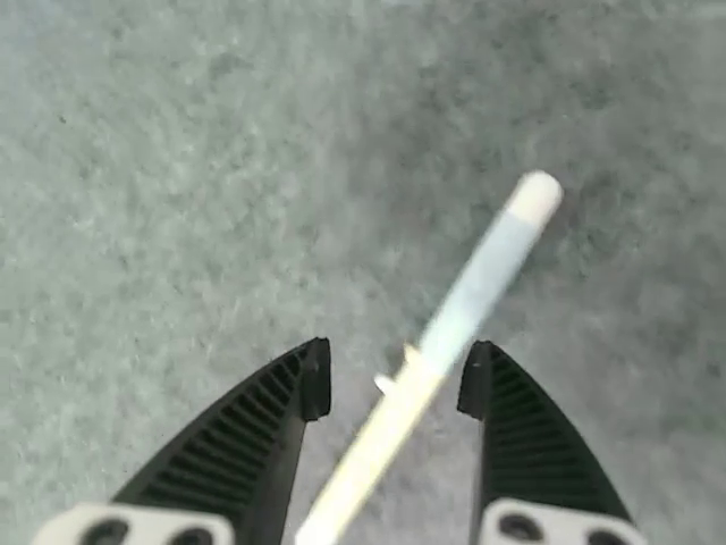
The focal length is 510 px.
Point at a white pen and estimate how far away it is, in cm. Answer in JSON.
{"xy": [477, 285], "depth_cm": 15.1}
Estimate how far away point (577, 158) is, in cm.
14.8
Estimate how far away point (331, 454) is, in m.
0.172
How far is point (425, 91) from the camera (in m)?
0.158
